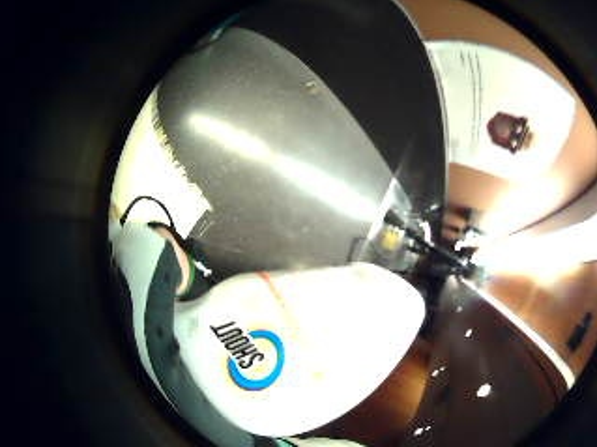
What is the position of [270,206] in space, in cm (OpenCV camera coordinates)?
(-4.9, -2.8, 26.5)

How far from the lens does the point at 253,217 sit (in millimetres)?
258

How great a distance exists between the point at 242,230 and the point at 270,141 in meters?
0.151

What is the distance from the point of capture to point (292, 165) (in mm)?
259

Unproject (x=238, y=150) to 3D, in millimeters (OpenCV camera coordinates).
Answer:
(-100, -108, 215)

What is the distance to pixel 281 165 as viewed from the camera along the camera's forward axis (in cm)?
25.1

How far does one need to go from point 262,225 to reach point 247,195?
0.189 feet

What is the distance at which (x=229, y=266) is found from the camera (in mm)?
259

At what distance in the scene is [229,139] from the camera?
20.2cm

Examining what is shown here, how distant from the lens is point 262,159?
236mm

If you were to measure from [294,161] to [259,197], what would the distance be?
0.085 metres

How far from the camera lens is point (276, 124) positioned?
8.70 inches

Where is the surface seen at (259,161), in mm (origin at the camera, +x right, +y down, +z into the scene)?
(-68, -96, 234)

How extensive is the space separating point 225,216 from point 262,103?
0.605 ft

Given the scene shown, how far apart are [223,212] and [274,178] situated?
99 mm

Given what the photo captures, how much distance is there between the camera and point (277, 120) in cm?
22.0

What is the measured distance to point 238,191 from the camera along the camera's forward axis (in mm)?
236

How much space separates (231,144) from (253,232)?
146mm
